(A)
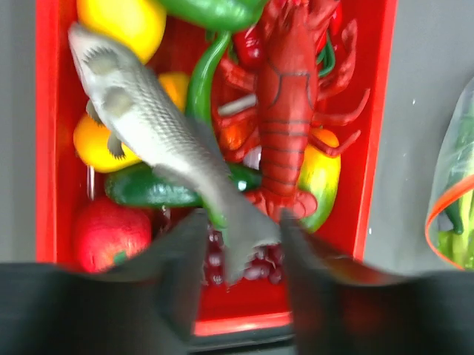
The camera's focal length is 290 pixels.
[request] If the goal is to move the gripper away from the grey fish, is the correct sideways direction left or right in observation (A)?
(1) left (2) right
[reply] (2)
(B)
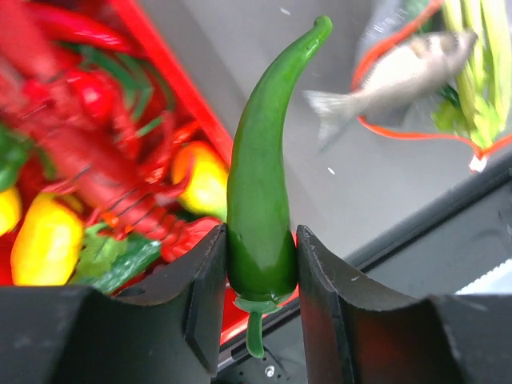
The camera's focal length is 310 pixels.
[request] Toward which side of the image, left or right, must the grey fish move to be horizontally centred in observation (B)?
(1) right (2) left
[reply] (2)
